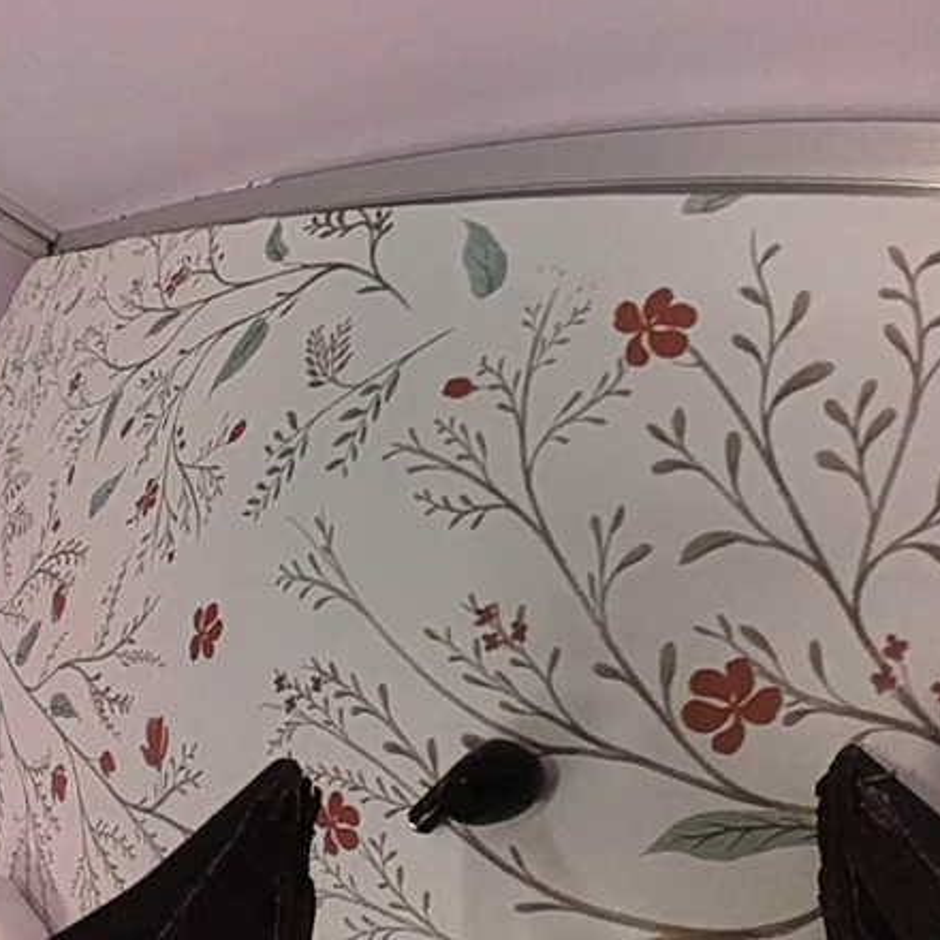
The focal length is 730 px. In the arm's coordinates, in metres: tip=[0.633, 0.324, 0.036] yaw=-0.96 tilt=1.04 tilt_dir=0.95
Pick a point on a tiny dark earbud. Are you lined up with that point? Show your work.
Tiny dark earbud: pixel (498, 778)
Spot straight below the gripper: (631, 792)
Error right in the image: about -0.019 m
Error up in the image: about 0.002 m
Image right, in the arm's axes = (cos(yaw), sin(yaw)) = (cos(-0.96), sin(-0.96)) = (0.574, -0.819)
Image up, in the arm's axes = (-sin(yaw), cos(yaw)) = (0.819, 0.574)
Move = error right * image right + error up * image up = -0.019 * (0.574, -0.819) + 0.002 * (0.819, 0.574) = (-0.009, 0.017) m
Goal = tip + move = (0.633, 0.324) + (-0.009, 0.017) = (0.624, 0.341) m
Length of the move = sqrt((-0.009)^2 + 0.017^2) = 0.019 m
Lined up (within 0.02 m)? 0.019 < 0.02, so yes
